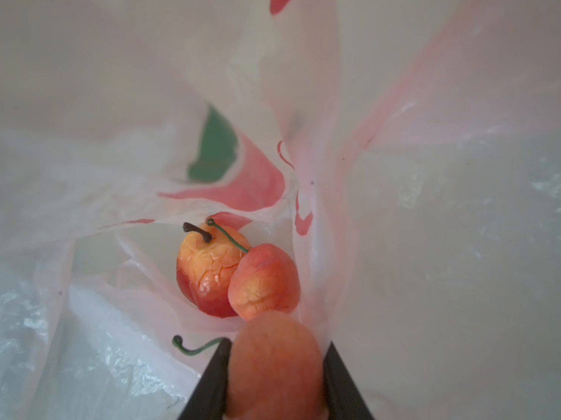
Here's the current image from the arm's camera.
3D distance between the pinkish-orange fake fruit at 275,375 and pixel 201,364 ... 0.140 m.
pixel 207,286 ↔ pixel 267,355 distance ... 0.099 m.
depth at the pinkish-orange fake fruit at 275,375 ... 0.074 m.
pixel 230,367 range from camera ... 0.078 m.
